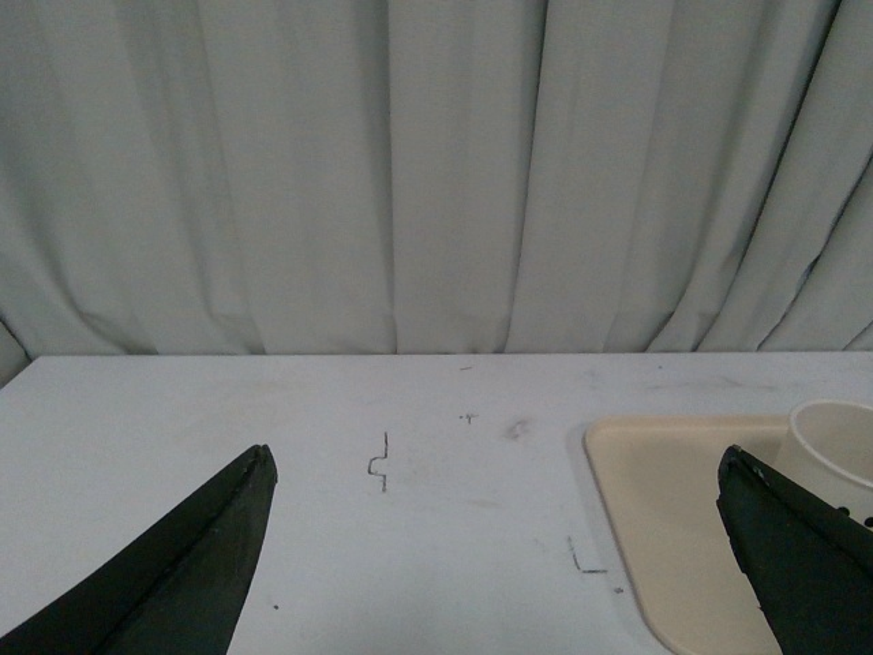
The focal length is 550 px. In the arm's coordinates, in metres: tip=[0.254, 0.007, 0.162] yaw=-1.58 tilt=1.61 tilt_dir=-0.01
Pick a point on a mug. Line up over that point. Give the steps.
Mug: at (832, 437)
Going straight down, the gripper lands: below the image
Error right in the image ≈ 0.286 m
Error up in the image ≈ 0.235 m
Image right, in the arm's axes = (cos(yaw), sin(yaw)) = (cos(-1.58), sin(-1.58)) = (-0.009, -1.000)
Image up, in the arm's axes = (-sin(yaw), cos(yaw)) = (1.000, -0.009)
Move = error right × image right + error up × image up = 0.286 × (-0.009, -1.000) + 0.235 × (1.000, -0.009) = (0.232, -0.288) m
New position = tip + move = (0.254, 0.007) + (0.232, -0.288) = (0.486, -0.281) m
Distance to move = √(0.232² + (-0.288)²) = 0.370 m
Lined up before moving (within 0.02 m)? 0.370 ≥ 0.02, so no
